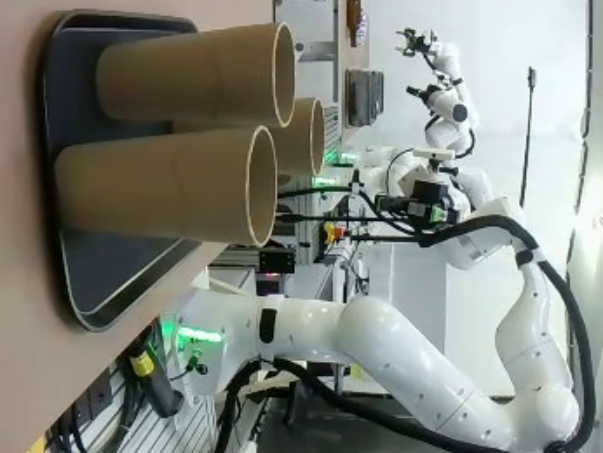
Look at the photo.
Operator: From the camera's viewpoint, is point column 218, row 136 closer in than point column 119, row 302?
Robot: yep
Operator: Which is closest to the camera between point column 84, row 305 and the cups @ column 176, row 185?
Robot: The cups @ column 176, row 185 is closer to the camera.
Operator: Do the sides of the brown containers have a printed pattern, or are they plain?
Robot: They are plain.
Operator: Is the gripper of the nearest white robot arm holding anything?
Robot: Nothing that can be seen.
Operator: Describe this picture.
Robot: A sideways view of a workspace shows three brown cardboard-like tubs on a black tray on a table, with white robot arms and black cables beyond them.
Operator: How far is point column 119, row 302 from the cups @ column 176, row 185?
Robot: Estimated: 19.0 centimetres.
